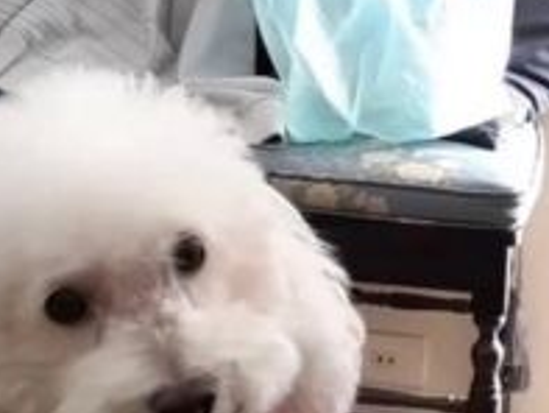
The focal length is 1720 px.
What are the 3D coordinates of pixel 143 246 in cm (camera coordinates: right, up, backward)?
(-9, -3, -119)

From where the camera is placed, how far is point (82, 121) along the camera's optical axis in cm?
122

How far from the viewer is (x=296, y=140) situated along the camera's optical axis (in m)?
1.98

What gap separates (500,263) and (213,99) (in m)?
0.38

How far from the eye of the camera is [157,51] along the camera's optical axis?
2.19 m

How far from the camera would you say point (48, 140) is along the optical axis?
1.20 m

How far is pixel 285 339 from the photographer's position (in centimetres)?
125

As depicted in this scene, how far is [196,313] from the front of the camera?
1.21m

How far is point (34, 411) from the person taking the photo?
47.3 inches

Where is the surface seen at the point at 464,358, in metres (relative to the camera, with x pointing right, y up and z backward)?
(0.28, -0.23, -2.55)

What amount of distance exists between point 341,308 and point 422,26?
72 centimetres

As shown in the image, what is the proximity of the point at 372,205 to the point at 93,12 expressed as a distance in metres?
0.53

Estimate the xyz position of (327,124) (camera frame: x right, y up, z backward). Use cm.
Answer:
(6, 9, -198)

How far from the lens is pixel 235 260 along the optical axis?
125cm

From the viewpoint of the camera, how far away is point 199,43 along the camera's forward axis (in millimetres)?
2138

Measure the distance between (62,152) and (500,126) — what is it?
916 millimetres
